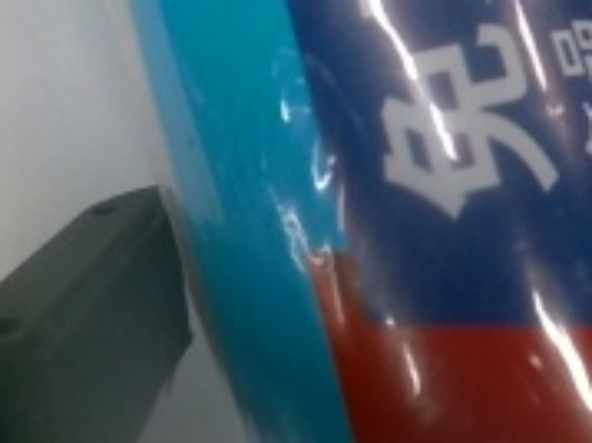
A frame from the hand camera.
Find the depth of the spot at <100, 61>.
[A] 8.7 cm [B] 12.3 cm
[B]
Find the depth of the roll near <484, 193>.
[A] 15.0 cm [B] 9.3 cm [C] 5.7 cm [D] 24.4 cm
[C]
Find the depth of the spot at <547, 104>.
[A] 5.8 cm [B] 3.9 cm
[A]
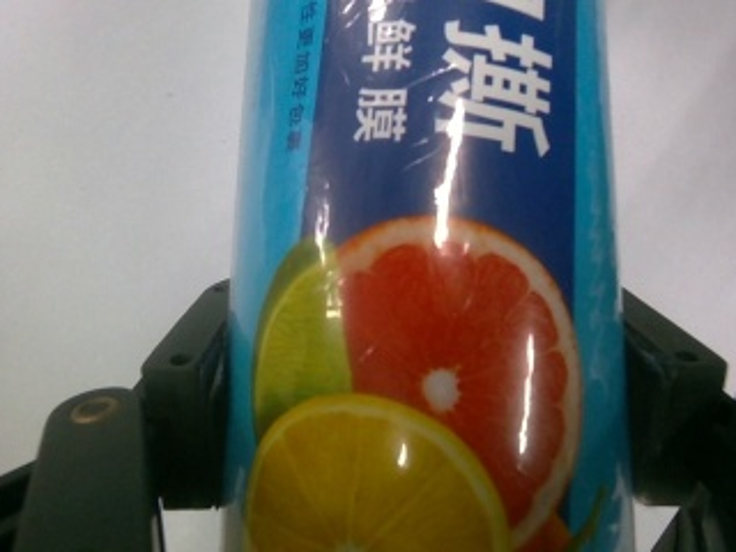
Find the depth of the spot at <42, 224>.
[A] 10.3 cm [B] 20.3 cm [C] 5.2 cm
[B]
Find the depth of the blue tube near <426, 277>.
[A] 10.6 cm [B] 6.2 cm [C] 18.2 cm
[B]
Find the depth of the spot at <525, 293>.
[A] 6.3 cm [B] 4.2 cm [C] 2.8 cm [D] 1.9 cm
[A]
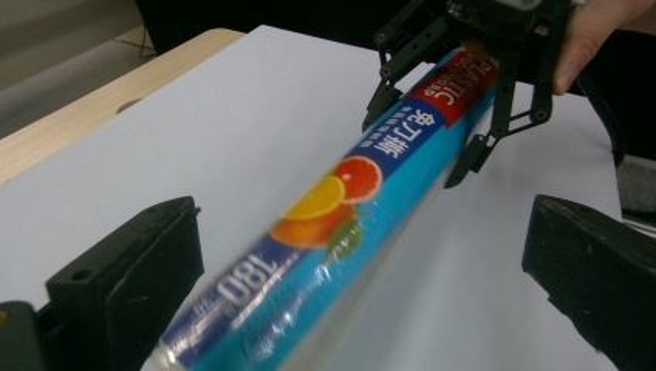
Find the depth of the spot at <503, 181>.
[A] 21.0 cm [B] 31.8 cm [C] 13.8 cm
[B]
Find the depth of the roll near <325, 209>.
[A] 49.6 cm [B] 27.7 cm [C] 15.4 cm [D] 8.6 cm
[C]
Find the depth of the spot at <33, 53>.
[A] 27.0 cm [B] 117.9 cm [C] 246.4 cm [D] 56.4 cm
[B]
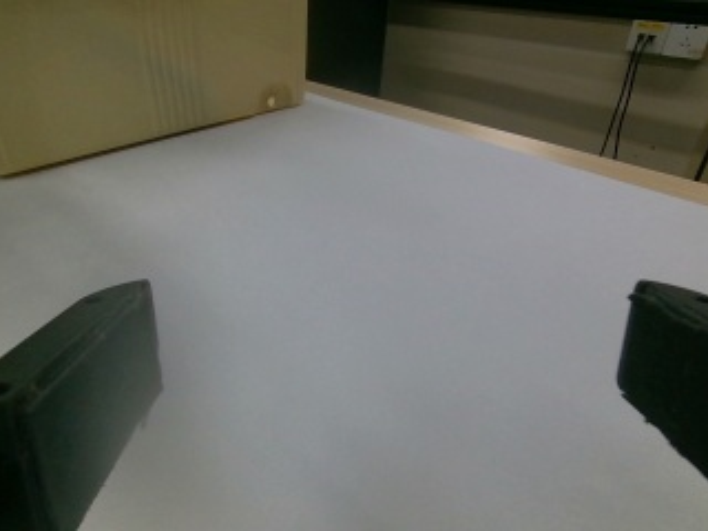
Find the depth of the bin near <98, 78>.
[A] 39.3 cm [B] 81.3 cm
[A]
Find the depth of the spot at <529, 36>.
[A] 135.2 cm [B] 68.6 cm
[A]
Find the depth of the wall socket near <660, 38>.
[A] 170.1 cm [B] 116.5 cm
[B]
